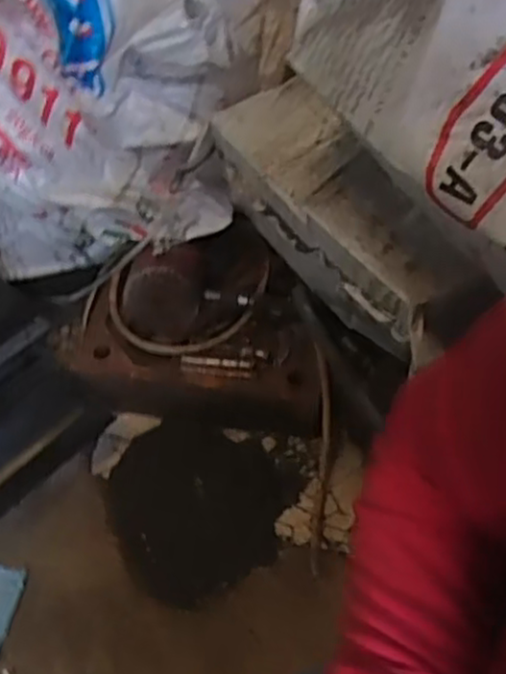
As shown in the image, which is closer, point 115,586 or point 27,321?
point 115,586

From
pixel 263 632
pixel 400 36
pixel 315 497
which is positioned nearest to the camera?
pixel 400 36

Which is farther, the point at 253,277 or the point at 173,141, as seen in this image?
the point at 253,277

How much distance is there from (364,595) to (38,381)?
74.6 cm

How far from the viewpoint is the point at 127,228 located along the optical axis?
1.067 metres

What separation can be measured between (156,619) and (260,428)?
309 millimetres

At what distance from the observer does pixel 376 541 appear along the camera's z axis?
344mm

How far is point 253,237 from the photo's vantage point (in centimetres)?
114.2

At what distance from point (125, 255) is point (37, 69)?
0.265 m

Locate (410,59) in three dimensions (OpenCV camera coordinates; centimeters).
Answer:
(11.9, -20.5, 57.1)

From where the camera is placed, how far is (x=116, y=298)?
42.89 inches

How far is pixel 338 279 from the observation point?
0.881 meters

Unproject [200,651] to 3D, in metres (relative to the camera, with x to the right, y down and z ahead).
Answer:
(-0.064, 0.385, 0.855)

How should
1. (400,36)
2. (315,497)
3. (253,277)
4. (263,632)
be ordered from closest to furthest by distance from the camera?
1. (400,36)
2. (263,632)
3. (315,497)
4. (253,277)

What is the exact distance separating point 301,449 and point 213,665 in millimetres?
321

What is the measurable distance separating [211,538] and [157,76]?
1.993 ft

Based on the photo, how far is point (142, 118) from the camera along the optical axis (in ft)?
3.222

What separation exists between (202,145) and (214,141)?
0.019 m

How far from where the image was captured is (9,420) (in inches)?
37.87

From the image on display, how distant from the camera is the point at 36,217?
1.166 meters

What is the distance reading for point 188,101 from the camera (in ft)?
3.420

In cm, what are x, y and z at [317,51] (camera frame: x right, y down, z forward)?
(5.7, -24.7, 66.9)

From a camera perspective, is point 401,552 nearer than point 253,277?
Yes
